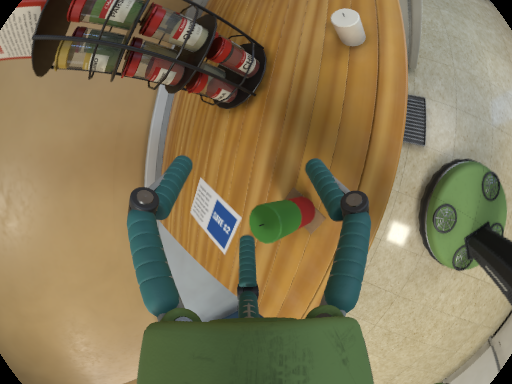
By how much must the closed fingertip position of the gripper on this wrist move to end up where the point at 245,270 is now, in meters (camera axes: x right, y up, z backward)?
(-0.003, -0.056, -0.001)

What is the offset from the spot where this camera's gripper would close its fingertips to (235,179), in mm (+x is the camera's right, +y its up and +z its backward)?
(-35, 29, -228)

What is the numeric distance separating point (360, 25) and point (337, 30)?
0.036m

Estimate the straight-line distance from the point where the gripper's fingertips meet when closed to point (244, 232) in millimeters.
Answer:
235

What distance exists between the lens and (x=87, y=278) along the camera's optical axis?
0.471 meters

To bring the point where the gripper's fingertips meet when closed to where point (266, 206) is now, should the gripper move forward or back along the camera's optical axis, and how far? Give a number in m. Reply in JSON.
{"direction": "forward", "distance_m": 0.058}

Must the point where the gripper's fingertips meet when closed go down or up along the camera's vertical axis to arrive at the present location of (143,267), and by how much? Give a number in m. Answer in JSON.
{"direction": "down", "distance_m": 0.021}

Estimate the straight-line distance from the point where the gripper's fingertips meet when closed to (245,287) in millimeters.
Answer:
68

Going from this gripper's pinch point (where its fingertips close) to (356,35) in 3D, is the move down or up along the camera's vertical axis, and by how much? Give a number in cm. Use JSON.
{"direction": "up", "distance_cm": 22.8}

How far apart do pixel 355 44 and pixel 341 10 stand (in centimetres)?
5.9

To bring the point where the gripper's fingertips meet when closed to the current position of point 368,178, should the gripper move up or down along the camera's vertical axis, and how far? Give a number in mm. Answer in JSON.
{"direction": "up", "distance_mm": 22}

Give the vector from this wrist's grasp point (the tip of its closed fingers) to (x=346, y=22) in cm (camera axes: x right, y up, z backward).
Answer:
(12.8, 23.3, -1.8)

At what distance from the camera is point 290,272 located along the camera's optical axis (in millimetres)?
291

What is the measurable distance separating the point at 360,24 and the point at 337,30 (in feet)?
0.121

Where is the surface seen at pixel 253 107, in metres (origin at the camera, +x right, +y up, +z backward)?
(-0.005, 0.159, -0.319)

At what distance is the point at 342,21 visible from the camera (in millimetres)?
151

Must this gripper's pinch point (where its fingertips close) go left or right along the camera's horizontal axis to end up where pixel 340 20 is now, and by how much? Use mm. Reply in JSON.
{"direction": "right", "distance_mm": 122}

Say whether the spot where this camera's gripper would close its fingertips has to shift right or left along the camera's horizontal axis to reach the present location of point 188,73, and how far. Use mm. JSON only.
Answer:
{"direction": "left", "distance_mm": 96}

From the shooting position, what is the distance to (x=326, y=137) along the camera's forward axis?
0.241m

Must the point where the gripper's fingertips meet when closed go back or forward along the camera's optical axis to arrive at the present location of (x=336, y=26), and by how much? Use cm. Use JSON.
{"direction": "forward", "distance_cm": 3.1}
